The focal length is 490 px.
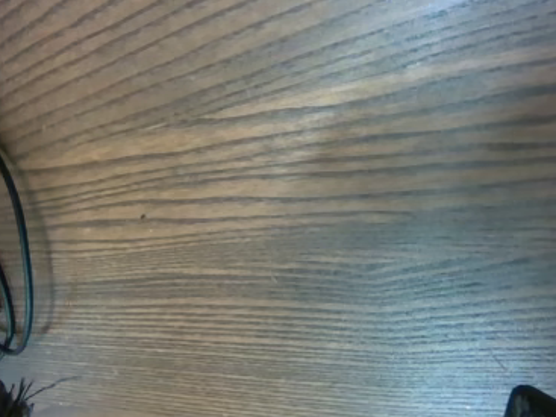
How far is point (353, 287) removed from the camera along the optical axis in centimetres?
20.8

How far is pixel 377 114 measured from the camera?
182 mm

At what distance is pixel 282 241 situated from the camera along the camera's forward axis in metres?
0.214

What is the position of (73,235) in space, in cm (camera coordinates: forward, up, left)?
(26.4, -1.5, 11.1)

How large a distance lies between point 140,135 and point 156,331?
4.20 inches

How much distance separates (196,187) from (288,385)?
10.7 centimetres

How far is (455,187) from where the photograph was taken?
0.179m

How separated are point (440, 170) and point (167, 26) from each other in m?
0.123

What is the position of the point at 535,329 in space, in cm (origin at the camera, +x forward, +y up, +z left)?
(18.4, -4.6, -9.7)

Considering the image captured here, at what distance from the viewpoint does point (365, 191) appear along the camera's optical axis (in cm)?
19.3

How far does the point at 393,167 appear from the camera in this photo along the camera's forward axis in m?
0.186

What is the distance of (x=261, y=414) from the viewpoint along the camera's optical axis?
0.254 m

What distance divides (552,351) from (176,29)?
193mm

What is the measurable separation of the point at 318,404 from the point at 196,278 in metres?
0.086

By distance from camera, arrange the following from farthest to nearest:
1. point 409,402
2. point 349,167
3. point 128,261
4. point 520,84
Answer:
point 128,261, point 409,402, point 349,167, point 520,84

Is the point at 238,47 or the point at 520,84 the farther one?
the point at 238,47

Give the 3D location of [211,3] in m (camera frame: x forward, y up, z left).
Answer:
(0.193, 0.079, 0.026)

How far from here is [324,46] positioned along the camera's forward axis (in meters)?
0.181

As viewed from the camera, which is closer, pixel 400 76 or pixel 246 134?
pixel 400 76

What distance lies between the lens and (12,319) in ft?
1.012

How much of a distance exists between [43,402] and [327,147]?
277mm

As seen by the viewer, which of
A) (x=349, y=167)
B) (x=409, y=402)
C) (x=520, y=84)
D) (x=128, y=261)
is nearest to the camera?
(x=520, y=84)

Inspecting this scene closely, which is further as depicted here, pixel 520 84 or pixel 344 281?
pixel 344 281
